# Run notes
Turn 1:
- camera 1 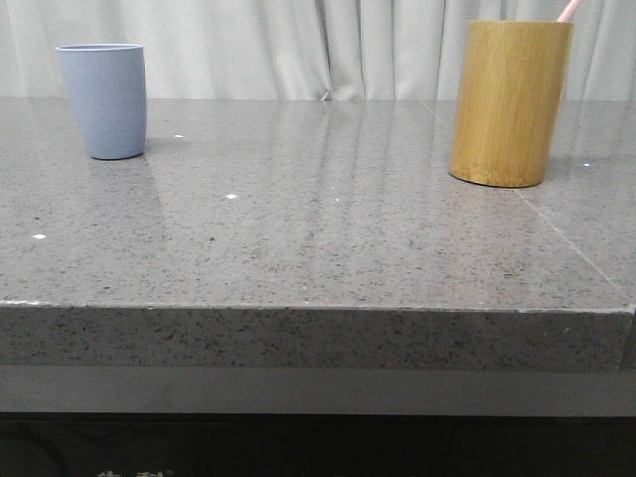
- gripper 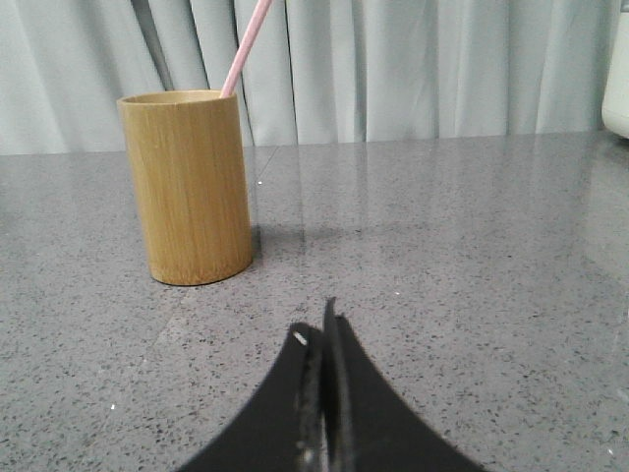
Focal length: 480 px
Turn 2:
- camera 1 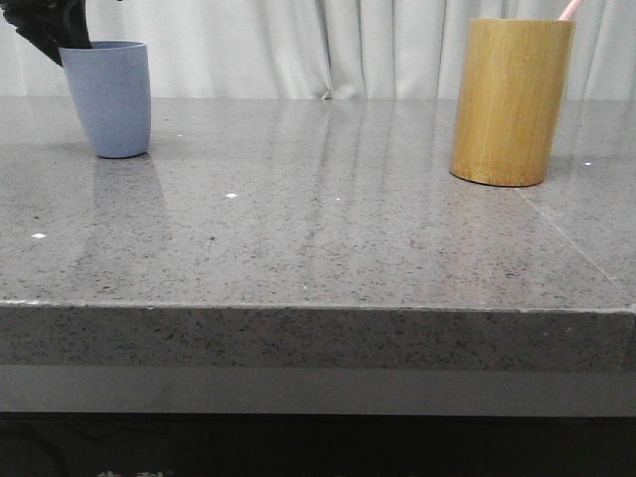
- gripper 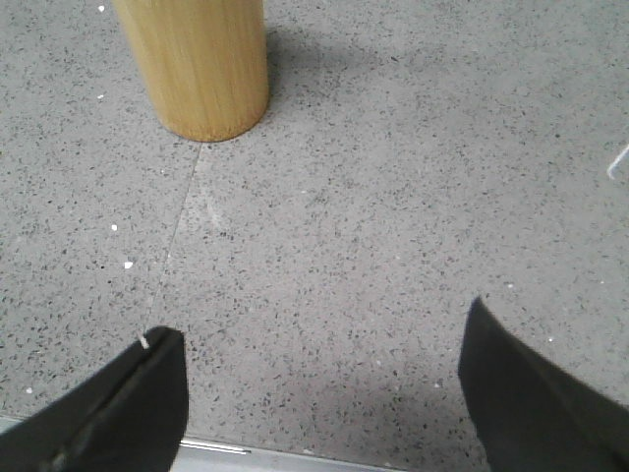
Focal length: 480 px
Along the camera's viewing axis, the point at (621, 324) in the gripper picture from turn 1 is 27.9 cm out.
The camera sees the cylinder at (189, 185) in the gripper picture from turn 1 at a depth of 32.7 cm.
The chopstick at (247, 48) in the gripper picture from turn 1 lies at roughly 32.9 cm from the camera.
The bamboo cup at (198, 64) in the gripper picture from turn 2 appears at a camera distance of 26.6 cm.
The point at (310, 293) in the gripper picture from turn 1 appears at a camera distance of 33.3 cm.
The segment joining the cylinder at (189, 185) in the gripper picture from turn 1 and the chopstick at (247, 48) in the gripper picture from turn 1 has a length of 10.0 cm.
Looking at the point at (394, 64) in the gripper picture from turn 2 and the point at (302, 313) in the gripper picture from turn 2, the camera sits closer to the point at (302, 313) in the gripper picture from turn 2.
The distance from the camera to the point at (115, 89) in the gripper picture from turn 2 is 34.5 cm.
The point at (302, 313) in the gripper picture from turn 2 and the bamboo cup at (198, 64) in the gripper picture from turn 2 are 14.8 cm apart.
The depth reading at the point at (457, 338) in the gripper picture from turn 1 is 27.6 cm.
